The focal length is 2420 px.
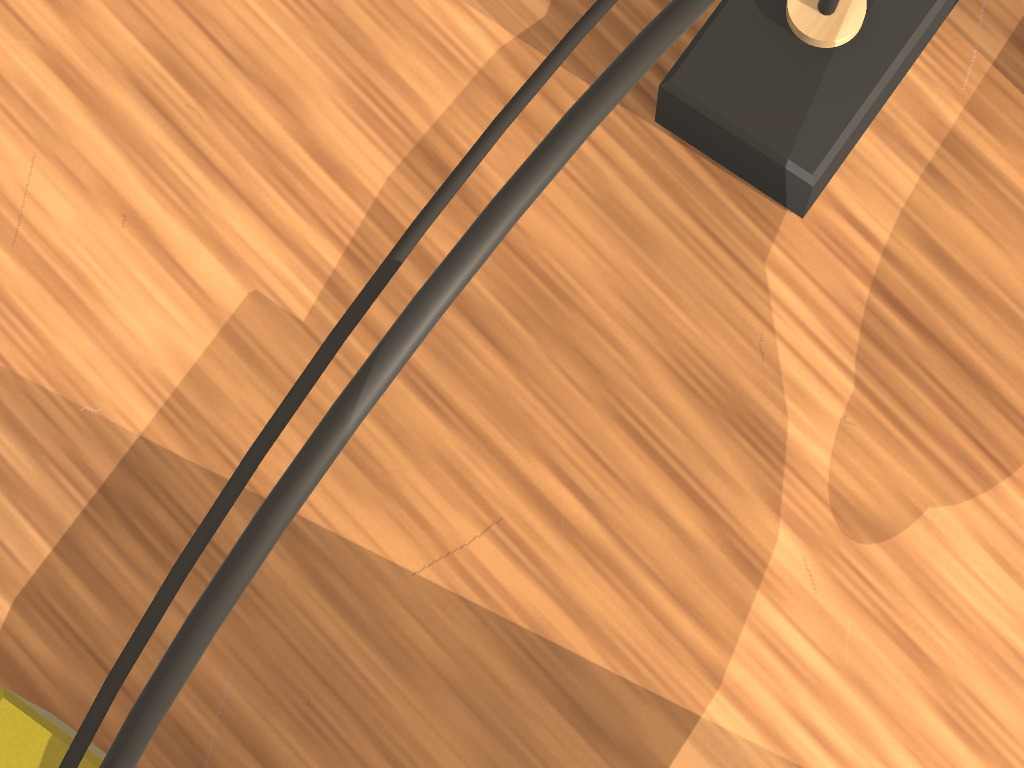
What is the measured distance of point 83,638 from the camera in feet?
2.22

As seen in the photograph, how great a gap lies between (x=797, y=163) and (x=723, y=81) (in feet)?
0.10

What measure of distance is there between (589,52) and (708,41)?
4.8 centimetres

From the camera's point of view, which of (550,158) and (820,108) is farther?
(820,108)

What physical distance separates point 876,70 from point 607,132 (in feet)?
0.27

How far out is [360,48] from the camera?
0.72 metres

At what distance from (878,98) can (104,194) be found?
8.87 inches

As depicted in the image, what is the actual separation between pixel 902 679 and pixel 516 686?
107 millimetres

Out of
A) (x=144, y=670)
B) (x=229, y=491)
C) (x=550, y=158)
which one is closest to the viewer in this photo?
(x=550, y=158)

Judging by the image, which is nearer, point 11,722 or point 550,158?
point 550,158

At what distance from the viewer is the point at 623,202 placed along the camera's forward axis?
705 millimetres

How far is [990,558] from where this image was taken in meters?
0.68

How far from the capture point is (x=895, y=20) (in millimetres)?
682

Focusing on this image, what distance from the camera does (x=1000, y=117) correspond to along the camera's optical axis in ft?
2.33

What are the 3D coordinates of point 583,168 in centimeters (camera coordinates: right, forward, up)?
(2.1, 70.8, 6.3)

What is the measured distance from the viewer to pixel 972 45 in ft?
2.35

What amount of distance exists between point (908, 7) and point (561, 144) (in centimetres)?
32.2

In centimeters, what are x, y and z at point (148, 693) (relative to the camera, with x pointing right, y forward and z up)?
(-5.9, 39.1, -5.0)

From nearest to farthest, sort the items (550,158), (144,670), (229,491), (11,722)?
(550,158)
(229,491)
(11,722)
(144,670)

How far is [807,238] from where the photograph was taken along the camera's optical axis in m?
0.70

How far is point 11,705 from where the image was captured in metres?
0.61

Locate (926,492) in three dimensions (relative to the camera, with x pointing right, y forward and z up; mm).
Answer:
(117, 683, -31)
